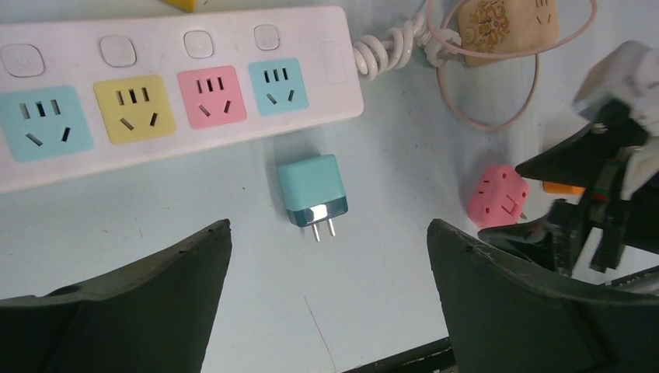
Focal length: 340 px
<question>Which half of the picture would contain the strip, left or right, after a flip that keeps the left and right edges where they are?</question>
<answer>Left</answer>
<question>With columns numbered from the left edge, is the column shift that would bring the strip to the centre negative or positive?</question>
<answer>Positive</answer>
<question>Panning a tight window horizontally from the beige plug @ (506,23) toward the teal plug @ (313,190): is that a pan to the right or left?</question>
<answer>Left</answer>
<question>If I'm looking into the lens and want the beige plug @ (506,23) moved next to the teal plug @ (313,190), do I move it to my right or left?</question>
<answer>Right</answer>
